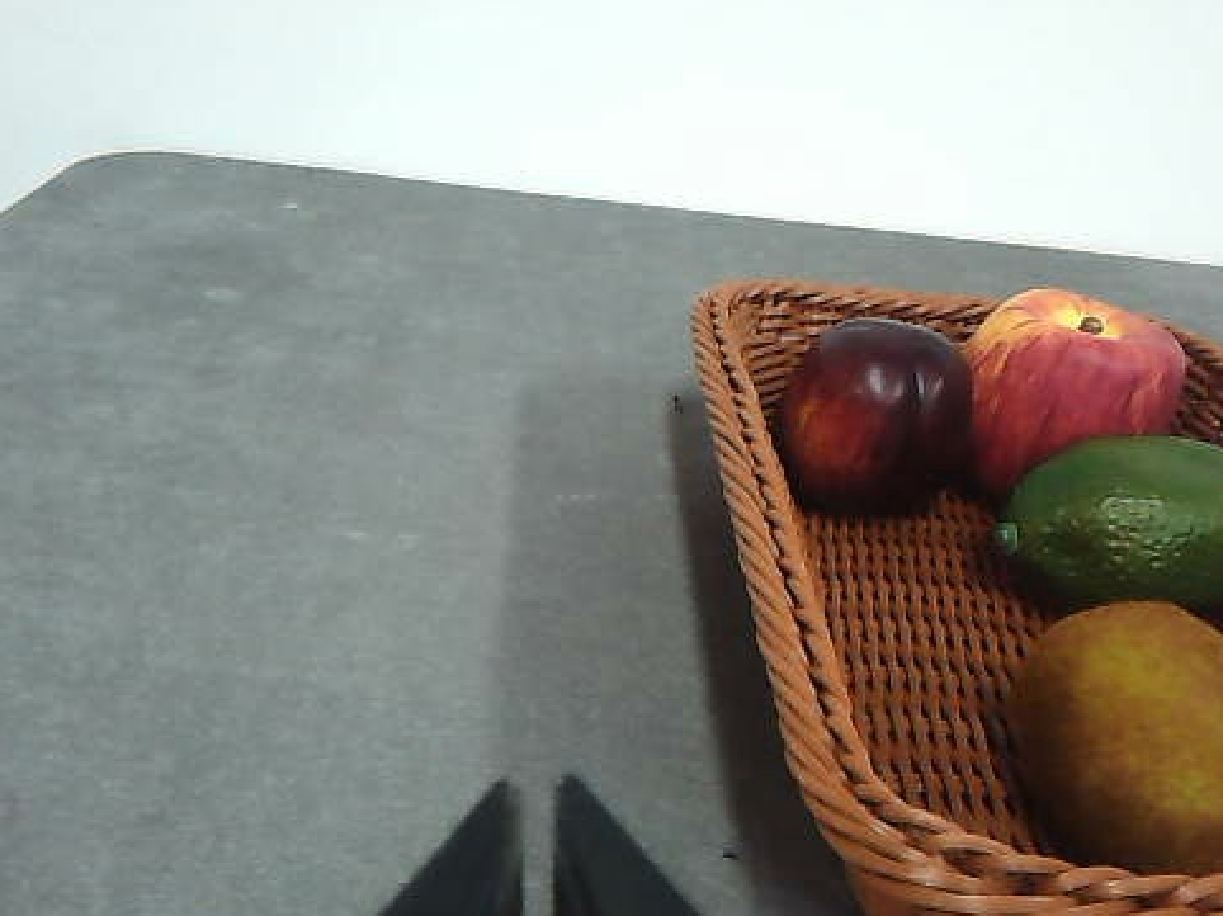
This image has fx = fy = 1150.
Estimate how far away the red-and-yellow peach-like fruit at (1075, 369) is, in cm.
35.8
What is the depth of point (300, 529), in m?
0.367
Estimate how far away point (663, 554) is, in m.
0.376
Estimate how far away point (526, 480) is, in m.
0.407
